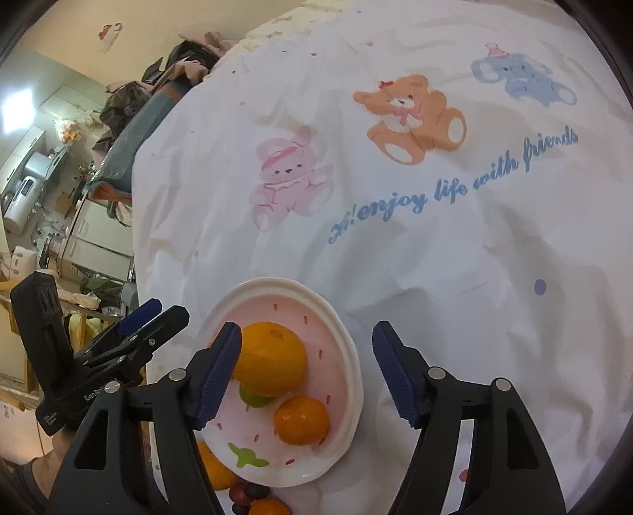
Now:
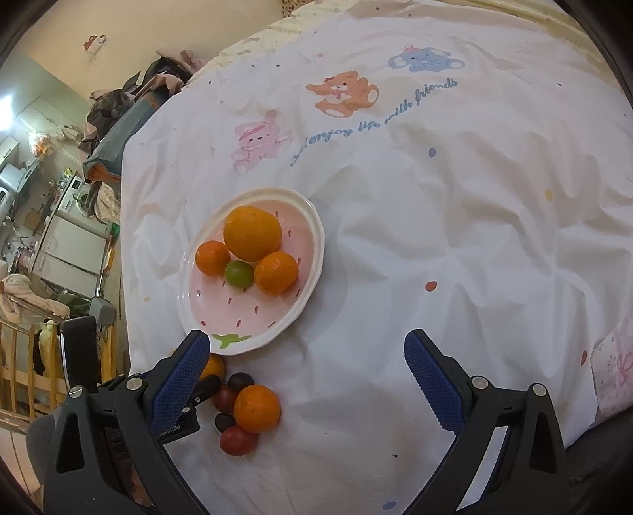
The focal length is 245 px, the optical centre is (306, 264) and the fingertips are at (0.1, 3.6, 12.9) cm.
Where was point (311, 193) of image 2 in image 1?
[354, 307]
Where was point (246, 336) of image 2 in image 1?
[263, 461]
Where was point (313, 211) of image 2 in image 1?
[351, 349]
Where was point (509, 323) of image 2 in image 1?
out of view
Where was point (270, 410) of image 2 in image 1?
out of view
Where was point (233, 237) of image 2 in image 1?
[244, 369]
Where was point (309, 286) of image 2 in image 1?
[337, 448]
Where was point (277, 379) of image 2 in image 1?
[291, 501]
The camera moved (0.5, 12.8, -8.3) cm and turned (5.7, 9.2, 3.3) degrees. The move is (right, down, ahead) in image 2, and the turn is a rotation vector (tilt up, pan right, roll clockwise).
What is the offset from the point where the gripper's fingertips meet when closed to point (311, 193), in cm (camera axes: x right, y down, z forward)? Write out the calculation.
Match in image 1: (354, 307)
Lens distortion: small
Without the rotation = (354, 307) rotated by (-5.7, -9.2, -3.3) degrees = (318, 330)
Parallax in y = 330 - 193 = 137 px
Pixels from centre = 330 - 264 = 66 px
Depth = (focal length × move down - pixels from centre × move ahead) / parallax = (245 × 12.8 - 66 × (-8.3)) / 137 = (3136 - (-547.8)) / 137 = 3683.8 / 137 = 26.9 cm
Right of the camera ≈ 0.6 cm
Down from the camera ≈ -8.0 cm
Offset = (right, down, depth) - fingertips = (0.6, -8.0, 26.9) - (0.1, 3.6, 12.9) = (0.5, -11.6, 14.0) cm
Between the fingers? no
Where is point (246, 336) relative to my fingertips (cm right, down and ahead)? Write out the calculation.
Match in image 1: (263, 461)
Lens distortion: too large to triangulate
Estimated depth ≈ 22.5 cm
Right of the camera ≈ -5.9 cm
Down from the camera ≈ 7.0 cm
Offset = (right, down, depth) - fingertips = (-5.9, 7.0, 22.5) - (0.1, 3.6, 12.9) = (-6.0, 3.4, 9.6) cm
Between the fingers? no
